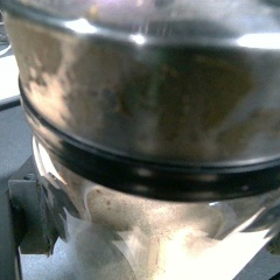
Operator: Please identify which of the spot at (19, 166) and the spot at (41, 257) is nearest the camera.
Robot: The spot at (41, 257).
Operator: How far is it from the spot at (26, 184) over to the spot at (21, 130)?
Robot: About 124 millimeters.
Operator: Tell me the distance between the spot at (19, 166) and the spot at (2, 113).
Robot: About 62 millimeters.
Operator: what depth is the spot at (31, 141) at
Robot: About 174 millimeters.
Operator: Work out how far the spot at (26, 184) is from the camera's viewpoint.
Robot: About 73 millimeters.
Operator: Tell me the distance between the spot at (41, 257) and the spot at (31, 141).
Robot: About 95 millimeters.
